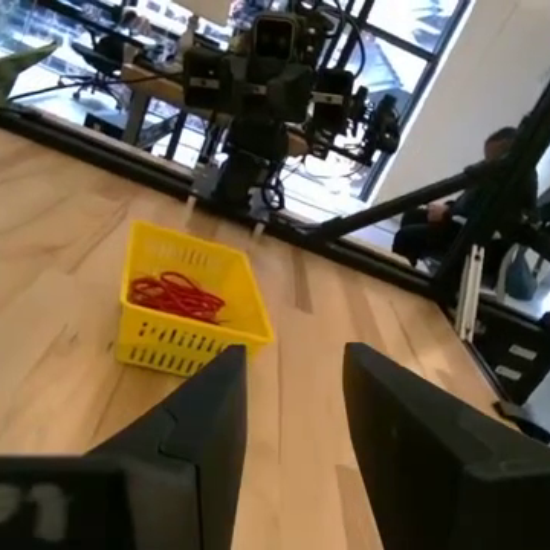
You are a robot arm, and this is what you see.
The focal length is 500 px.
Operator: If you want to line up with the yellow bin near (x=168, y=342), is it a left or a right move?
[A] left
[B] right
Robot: [A] left
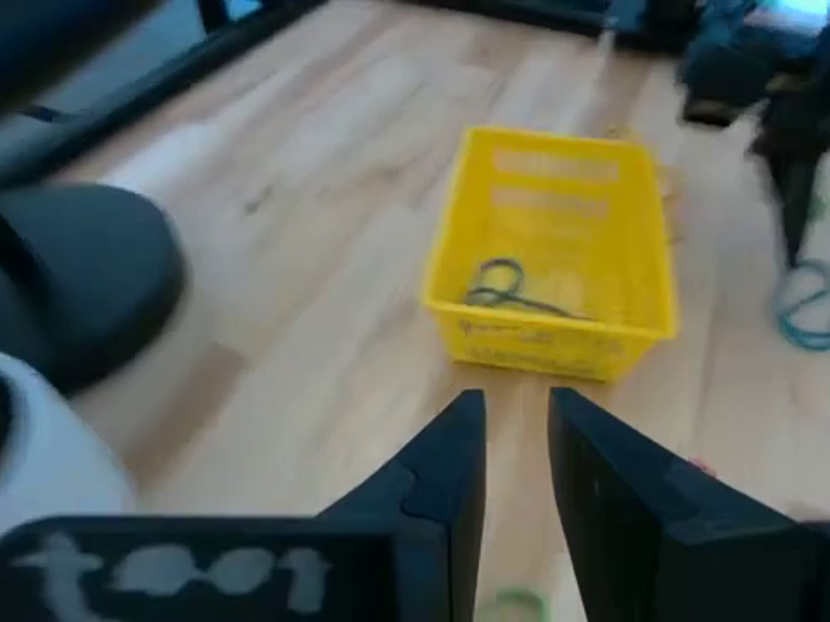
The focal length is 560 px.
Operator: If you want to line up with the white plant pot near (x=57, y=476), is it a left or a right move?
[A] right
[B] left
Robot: [B] left
